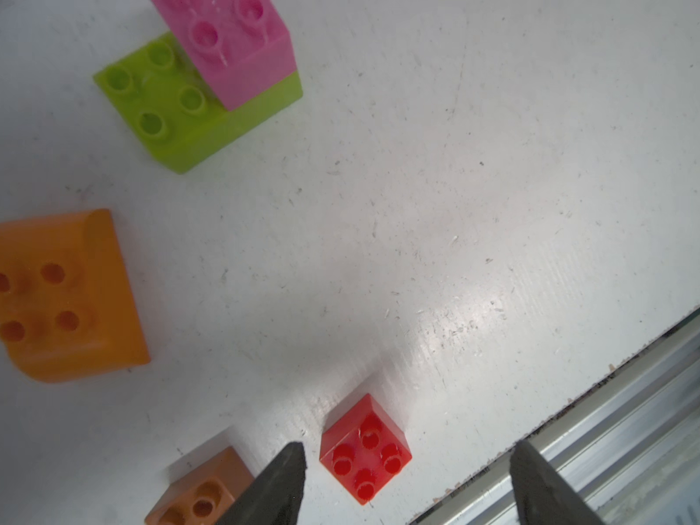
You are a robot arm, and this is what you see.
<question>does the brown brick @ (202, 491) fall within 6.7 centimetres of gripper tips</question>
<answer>No</answer>
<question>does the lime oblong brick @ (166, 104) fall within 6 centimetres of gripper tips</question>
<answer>No</answer>
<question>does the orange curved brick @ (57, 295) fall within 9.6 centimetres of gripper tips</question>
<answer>No</answer>
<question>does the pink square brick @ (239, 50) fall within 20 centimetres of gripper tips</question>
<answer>Yes</answer>
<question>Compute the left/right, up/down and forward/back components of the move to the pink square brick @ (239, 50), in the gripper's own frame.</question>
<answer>5.2 centimetres left, 10.9 centimetres up, 5.9 centimetres forward</answer>
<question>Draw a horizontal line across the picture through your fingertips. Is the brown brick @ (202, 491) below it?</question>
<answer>Yes</answer>
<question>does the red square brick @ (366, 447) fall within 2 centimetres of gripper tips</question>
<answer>No</answer>
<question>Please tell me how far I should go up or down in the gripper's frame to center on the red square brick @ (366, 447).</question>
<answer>3.2 centimetres down</answer>
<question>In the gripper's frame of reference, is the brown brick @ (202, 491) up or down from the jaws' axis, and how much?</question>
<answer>3.7 centimetres down</answer>
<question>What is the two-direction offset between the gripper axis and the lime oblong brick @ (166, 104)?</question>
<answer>8.7 centimetres left, 9.4 centimetres up</answer>
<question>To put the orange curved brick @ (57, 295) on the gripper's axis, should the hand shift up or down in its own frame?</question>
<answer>Up</answer>
